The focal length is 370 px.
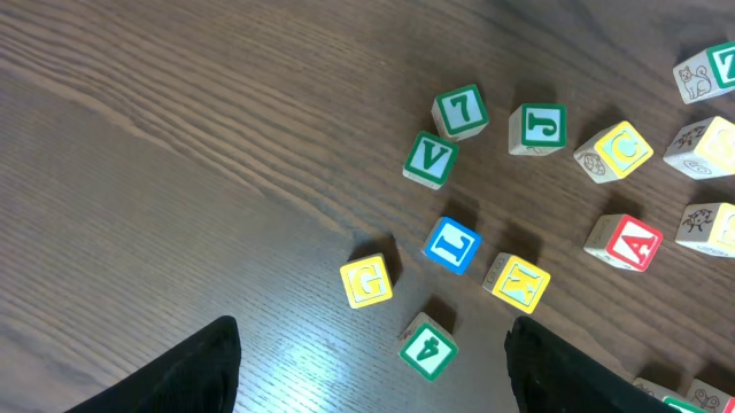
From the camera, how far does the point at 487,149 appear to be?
0.937 ft

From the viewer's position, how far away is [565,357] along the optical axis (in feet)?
0.234

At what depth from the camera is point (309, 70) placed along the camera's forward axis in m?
0.298

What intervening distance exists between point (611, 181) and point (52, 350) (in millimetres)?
459

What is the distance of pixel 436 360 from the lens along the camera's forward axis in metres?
0.249

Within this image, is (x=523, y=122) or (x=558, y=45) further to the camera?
(x=558, y=45)

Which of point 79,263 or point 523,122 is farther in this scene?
point 79,263

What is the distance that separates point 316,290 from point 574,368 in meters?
0.237

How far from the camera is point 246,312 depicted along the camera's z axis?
29.0 centimetres

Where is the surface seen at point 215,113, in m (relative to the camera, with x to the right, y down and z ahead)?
(-0.125, -0.076, 0.301)

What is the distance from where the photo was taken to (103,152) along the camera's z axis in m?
0.305

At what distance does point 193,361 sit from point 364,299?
0.614 ft

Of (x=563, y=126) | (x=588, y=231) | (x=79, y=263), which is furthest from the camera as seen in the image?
(x=79, y=263)

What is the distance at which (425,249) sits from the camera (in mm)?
254

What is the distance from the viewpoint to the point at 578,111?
11.14 inches

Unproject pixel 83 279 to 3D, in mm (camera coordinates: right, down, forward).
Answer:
(-233, 59, 299)

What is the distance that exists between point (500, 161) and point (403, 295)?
0.413 feet

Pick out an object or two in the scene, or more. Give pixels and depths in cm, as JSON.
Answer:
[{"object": "block", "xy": [623, 240], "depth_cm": 24.6}]
